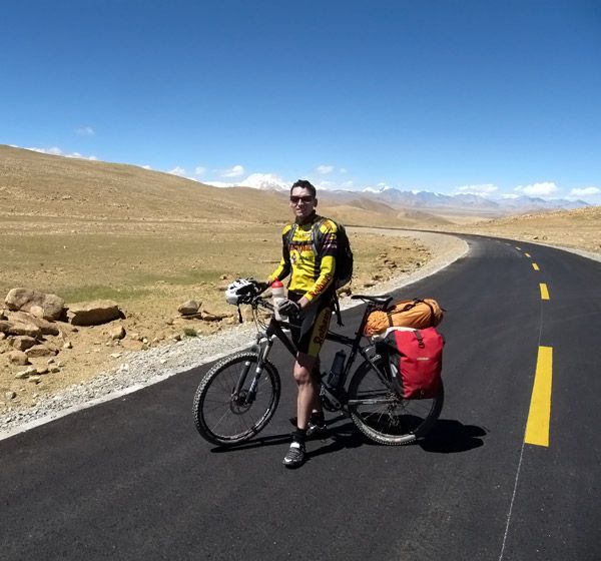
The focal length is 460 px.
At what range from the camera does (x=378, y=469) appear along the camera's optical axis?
12.6ft

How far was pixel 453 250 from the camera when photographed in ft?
101

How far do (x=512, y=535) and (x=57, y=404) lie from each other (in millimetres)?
4623

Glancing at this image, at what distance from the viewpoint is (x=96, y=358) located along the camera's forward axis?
7738mm

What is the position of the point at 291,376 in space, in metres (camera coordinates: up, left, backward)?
(-1.26, 0.11, -6.03)

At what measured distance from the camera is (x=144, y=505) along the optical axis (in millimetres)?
3311

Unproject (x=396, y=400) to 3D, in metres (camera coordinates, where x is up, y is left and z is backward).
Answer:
(-1.12, -0.90, -4.27)

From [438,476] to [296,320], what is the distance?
1736 millimetres

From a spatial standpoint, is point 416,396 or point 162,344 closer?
point 416,396

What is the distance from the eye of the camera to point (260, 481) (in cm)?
364

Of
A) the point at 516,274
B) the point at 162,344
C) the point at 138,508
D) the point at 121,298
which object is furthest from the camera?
the point at 516,274

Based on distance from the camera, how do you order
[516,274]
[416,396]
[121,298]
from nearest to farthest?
[416,396] → [121,298] → [516,274]

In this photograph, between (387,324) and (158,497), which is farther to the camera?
(387,324)

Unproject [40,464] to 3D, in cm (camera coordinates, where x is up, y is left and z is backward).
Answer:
(-152, 215, -378)

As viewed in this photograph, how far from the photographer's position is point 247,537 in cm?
301

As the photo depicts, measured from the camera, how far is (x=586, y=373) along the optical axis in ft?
20.5

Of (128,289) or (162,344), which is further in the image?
(128,289)

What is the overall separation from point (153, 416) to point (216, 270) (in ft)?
56.7

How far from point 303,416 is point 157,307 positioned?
9629mm

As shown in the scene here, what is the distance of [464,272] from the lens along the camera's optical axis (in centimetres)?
1769

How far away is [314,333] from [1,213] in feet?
189

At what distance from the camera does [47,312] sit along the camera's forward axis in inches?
384

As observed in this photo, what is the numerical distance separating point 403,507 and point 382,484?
31 cm
